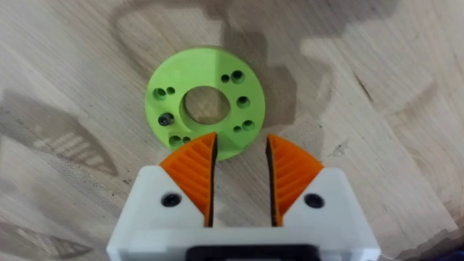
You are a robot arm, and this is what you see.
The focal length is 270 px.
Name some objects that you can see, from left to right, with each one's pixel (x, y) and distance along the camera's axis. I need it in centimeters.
- black screw: [165, 119], 19.1 cm
- green plastic ring: [167, 117], 18.8 cm
- black screw: [170, 199], 9.4 cm
- black screw: [314, 201], 9.3 cm

